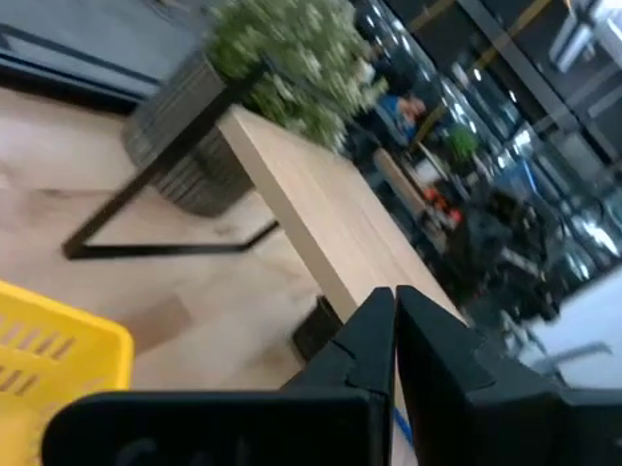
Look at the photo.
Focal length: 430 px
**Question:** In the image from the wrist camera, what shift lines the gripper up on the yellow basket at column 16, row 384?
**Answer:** Move 0.168 meters to the left and 0.081 meters down.

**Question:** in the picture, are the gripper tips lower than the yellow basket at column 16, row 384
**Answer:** No.

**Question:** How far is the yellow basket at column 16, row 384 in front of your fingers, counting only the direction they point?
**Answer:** About 0.067 meters, forward only.

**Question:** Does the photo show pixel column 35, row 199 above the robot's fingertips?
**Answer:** Yes.

